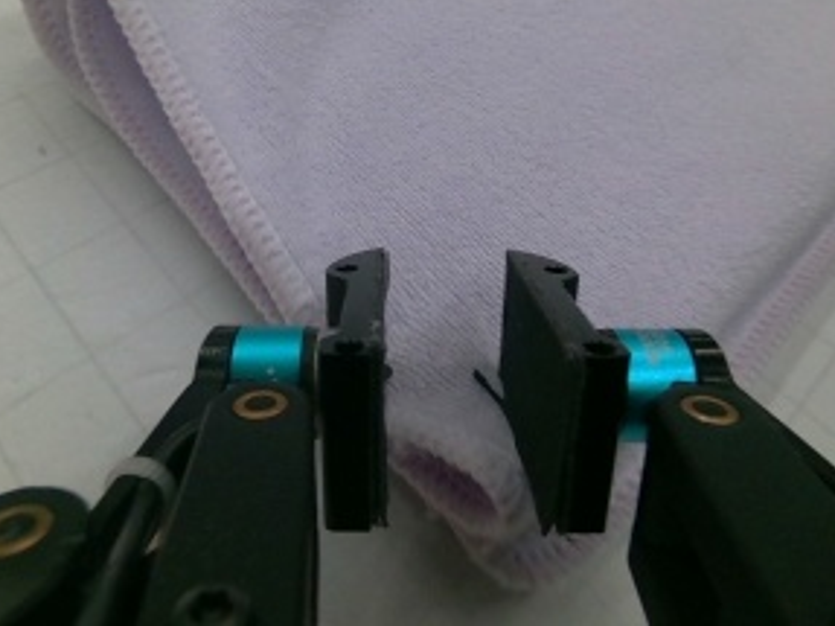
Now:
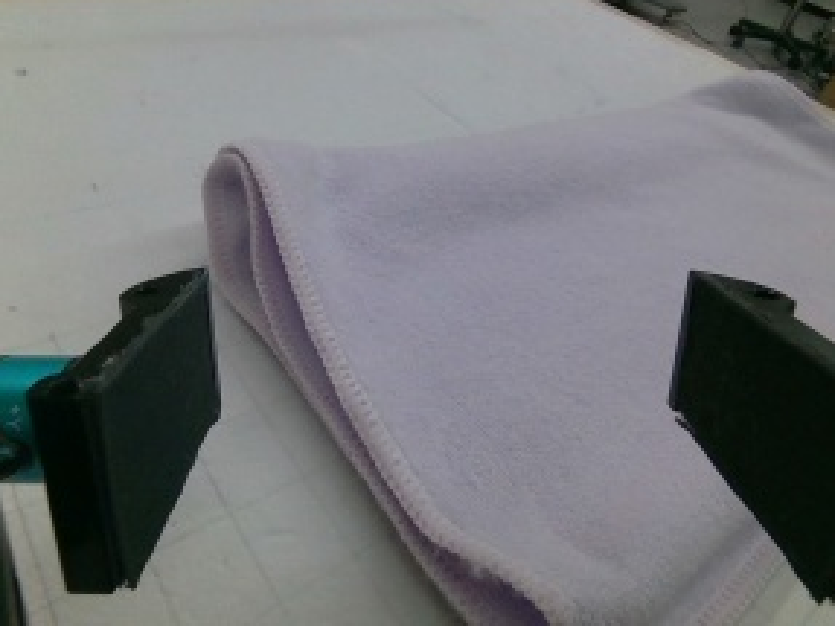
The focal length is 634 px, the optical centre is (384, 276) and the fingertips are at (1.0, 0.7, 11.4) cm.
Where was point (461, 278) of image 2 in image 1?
[381, 28]
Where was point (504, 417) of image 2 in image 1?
[445, 206]
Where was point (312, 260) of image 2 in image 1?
[168, 25]
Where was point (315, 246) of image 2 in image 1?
[168, 2]
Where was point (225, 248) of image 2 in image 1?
[53, 19]
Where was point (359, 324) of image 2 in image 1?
[247, 110]
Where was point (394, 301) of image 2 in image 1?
[291, 67]
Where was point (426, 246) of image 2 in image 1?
out of view
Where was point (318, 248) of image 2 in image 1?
[173, 5]
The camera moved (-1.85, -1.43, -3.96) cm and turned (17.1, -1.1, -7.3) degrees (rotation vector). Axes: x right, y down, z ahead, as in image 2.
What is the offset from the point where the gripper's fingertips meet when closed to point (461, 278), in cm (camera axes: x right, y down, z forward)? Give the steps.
Match in image 1: (381, 28)
Lens distortion: small
With the camera's turn undone = (381, 28) rotated by (-17.1, 1.1, 7.3) degrees = (411, 230)
Parallax in x = 411 - 461 = -50 px
Pixels from centre = 411 - 384 = 27 px
Depth = (focal length × move right - pixels from centre × move ahead) / parallax = (634 × (-1.85) - 27 × (-3.96)) / (-50) = (-1172.9 - (-106.92)) / (-50) = -1065.98 / (-50) = 21.3 cm
Right of the camera = (x - centre x) × depth / focal length = (461 - 384) × 21.3 / 634 = 2.6 cm
Down from the camera = (y - centre y) × depth / focal length = (278 - 276) × 21.3 / 634 = 0.1 cm
Offset = (right, down, depth) - fingertips = (2.6, 0.1, 21.3) - (1.0, 0.7, 11.4) = (1.6, -0.6, 9.9) cm
Would the fingertips close on that exact spot? no
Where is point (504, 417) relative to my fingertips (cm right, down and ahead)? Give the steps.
Match in image 1: (445, 206)
Lens distortion: small
With the camera's turn undone = (445, 206) rotated by (-17.1, 1.1, 7.3) degrees = (455, 406)
Parallax in x = 455 - 504 = -49 px
Pixels from centre = 455 - 384 = 71 px
Depth = (focal length × move right - pixels from centre × move ahead) / parallax = (634 × (-1.85) - 71 × (-3.96)) / (-49) = (-1172.9 - (-281.16)) / (-49) = -891.74 / (-49) = 18.2 cm
Right of the camera = (x - centre x) × depth / focal length = (504 - 384) × 18.2 / 634 = 3.4 cm
Down from the camera = (y - centre y) × depth / focal length = (417 - 276) × 18.2 / 634 = 4.0 cm
Offset = (right, down, depth) - fingertips = (3.4, 4.0, 18.2) - (1.0, 0.7, 11.4) = (2.4, 3.3, 6.8) cm
Would the fingertips close on that exact spot? no
